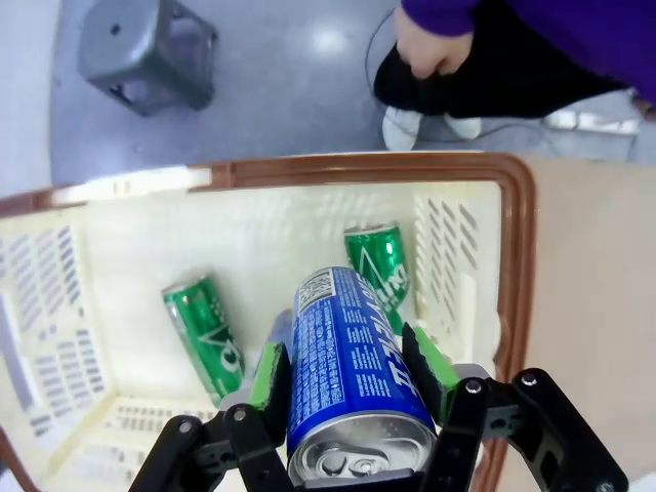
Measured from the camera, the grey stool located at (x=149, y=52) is 0.762 m away.
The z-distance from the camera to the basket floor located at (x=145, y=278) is 0.364 m.
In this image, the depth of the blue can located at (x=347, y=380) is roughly 0.114 m.
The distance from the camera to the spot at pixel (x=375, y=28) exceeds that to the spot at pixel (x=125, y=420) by 0.791 m.
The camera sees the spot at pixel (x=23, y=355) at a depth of 0.240 m.
